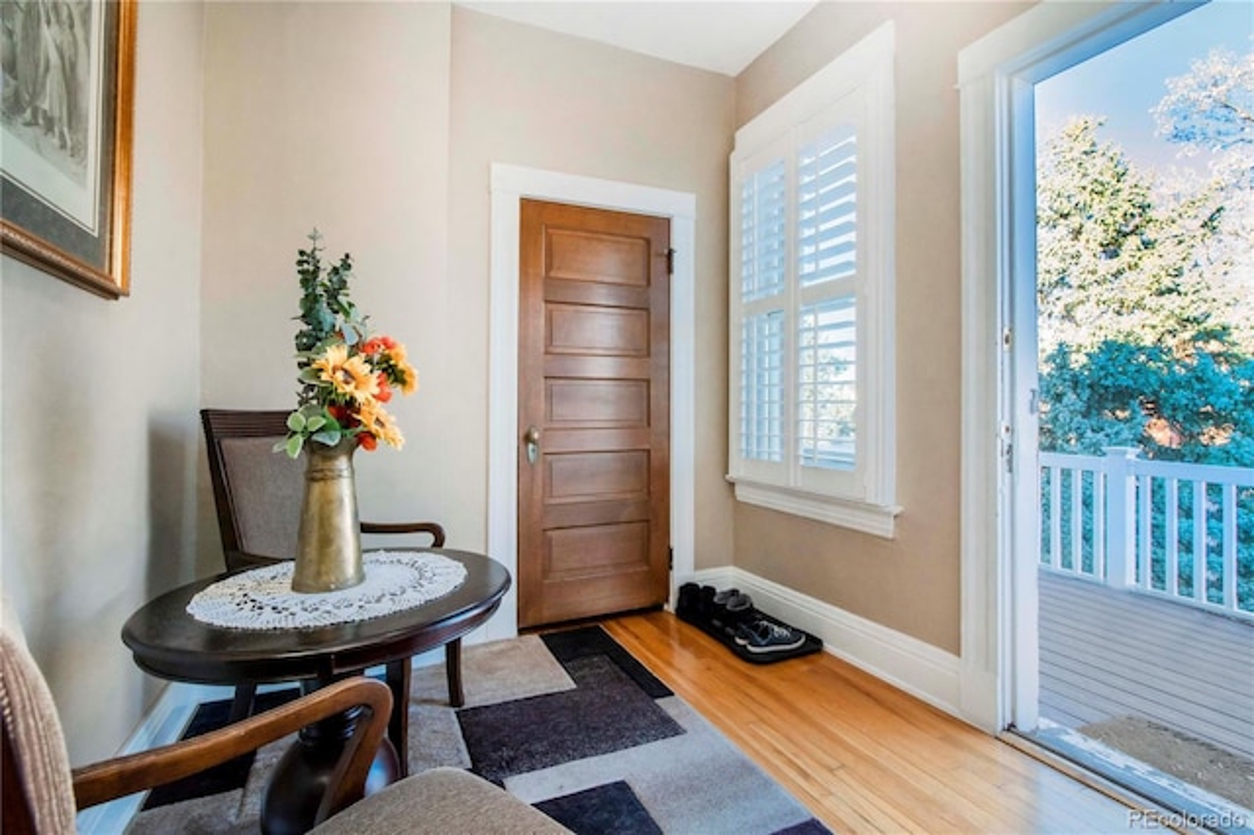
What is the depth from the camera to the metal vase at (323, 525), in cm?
128.6
